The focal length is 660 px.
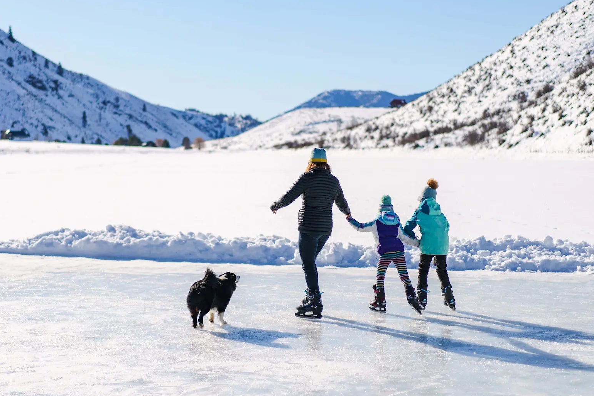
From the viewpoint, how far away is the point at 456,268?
1084 cm

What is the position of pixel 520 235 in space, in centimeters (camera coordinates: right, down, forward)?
(410, 69, 1236)

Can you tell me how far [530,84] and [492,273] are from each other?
6753cm

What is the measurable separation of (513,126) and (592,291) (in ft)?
164

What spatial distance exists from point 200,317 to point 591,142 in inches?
1559

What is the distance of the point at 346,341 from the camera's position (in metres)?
6.26

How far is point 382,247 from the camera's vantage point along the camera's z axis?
751 cm

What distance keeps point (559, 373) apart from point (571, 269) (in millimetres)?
5673

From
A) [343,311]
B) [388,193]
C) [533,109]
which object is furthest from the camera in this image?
[533,109]

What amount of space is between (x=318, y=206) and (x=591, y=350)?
2.92m

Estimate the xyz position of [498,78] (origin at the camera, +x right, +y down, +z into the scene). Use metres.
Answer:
(24.00, -14.22, 79.77)

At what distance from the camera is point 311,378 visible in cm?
507

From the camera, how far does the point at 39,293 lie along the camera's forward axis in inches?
318

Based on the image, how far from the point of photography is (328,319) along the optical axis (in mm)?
7151

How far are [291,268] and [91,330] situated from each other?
4.67m

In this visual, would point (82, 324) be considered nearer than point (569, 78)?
Yes

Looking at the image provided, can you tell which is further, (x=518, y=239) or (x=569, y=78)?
(x=569, y=78)

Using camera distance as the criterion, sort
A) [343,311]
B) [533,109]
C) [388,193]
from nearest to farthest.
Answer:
1. [343,311]
2. [388,193]
3. [533,109]

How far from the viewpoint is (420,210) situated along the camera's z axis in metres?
7.64

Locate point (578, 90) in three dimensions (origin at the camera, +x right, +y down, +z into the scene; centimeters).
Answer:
(2349, -902, 5636)

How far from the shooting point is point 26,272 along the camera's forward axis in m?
9.54

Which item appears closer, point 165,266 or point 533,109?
point 165,266

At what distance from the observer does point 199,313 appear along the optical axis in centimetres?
669
